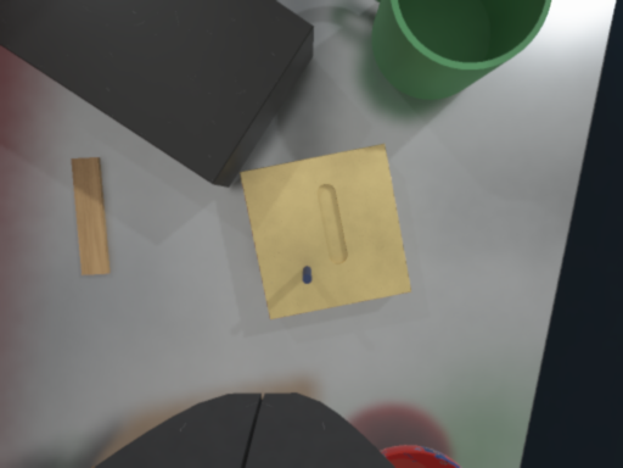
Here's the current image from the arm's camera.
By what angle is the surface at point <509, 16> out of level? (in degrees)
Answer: 89
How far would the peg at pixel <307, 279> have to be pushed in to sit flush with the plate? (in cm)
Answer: 3.8
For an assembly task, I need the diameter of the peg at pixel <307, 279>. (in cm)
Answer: 0.6
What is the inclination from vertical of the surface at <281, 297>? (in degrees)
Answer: 90
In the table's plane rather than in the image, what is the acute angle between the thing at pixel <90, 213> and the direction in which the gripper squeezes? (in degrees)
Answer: 87
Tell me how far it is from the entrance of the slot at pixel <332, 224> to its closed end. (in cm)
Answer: 0.4
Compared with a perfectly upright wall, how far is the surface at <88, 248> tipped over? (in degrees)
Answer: 90
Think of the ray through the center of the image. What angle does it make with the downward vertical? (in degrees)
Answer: 4
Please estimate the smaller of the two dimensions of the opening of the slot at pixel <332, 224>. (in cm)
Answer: 1.4
